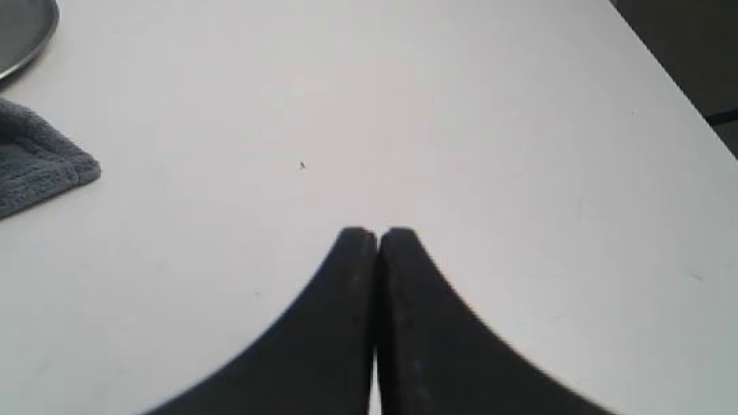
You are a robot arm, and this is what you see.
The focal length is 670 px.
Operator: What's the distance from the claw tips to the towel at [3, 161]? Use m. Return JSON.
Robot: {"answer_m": 0.336}
